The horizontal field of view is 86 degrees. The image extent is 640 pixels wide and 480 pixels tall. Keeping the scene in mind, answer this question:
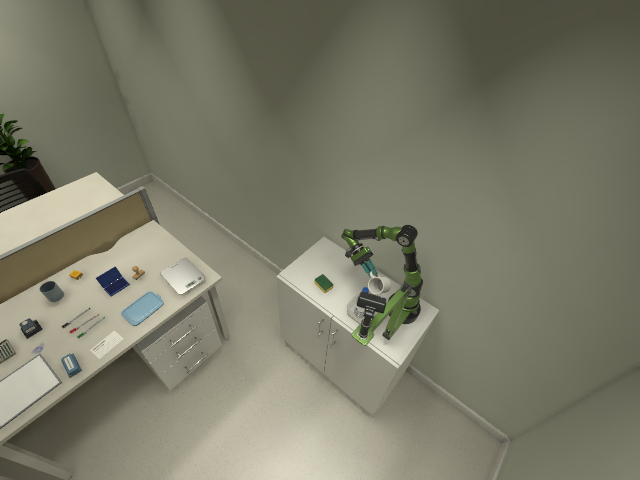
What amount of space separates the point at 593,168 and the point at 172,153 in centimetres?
296.6

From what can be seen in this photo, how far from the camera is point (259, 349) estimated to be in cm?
245.9

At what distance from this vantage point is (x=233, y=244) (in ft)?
10.298

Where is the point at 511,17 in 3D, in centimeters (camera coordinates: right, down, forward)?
(54.4, -63.2, 97.4)

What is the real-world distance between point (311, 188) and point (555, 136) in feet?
4.004

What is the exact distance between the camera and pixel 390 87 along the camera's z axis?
4.369ft

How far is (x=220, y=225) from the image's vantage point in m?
3.171

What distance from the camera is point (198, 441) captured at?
204.6cm

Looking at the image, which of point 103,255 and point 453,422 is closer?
point 103,255

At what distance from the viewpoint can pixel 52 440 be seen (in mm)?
2015

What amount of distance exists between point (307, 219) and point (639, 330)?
1.628m

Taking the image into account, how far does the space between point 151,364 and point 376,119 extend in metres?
1.747

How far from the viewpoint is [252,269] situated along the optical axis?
2.952 metres

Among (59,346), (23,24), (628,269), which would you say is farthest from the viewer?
(23,24)

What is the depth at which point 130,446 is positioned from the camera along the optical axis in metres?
2.012

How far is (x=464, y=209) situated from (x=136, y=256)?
5.938ft

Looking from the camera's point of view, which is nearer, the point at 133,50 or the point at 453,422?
the point at 453,422

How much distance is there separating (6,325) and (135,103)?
2047 millimetres

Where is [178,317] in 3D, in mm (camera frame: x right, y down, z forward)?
(-800, 438, 1938)

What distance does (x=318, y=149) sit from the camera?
1.784 meters

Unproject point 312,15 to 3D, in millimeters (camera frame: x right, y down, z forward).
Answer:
(-30, -907, 1384)

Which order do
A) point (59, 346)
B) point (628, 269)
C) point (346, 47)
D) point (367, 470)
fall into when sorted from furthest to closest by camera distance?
1. point (367, 470)
2. point (59, 346)
3. point (346, 47)
4. point (628, 269)
